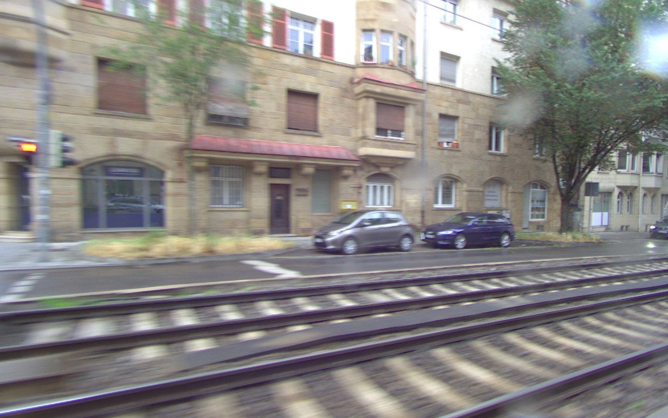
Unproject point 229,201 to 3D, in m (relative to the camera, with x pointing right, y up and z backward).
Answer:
(-4.32, 0.29, -16.06)

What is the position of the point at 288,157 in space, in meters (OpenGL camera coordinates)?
(-1.88, 2.06, -16.20)

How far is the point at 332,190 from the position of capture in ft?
59.5

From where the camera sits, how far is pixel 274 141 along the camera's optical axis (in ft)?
53.4

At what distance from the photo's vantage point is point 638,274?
10.3 meters

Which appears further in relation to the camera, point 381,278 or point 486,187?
point 486,187

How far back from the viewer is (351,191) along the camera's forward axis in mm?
18408

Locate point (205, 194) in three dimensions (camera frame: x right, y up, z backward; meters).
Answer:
(-5.07, 0.52, -15.36)

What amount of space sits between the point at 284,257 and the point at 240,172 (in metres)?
6.12

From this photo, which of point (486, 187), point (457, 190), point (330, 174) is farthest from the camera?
point (486, 187)

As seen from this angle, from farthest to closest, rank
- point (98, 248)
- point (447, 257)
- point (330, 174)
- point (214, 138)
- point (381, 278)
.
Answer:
point (330, 174), point (214, 138), point (447, 257), point (98, 248), point (381, 278)

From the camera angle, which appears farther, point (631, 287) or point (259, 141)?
point (259, 141)

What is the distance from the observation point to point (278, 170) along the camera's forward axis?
62.1 feet

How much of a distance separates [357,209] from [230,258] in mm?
8573

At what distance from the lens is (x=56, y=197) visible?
12964 millimetres

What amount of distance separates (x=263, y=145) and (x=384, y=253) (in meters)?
6.78

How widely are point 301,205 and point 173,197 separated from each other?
17.1ft

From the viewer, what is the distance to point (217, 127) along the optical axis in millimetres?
15388

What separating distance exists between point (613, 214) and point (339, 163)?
25.7 meters

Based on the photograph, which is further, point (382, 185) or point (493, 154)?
point (493, 154)

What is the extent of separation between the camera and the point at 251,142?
1568cm

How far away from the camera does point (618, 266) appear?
38.9 ft

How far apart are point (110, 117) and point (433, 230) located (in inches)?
497
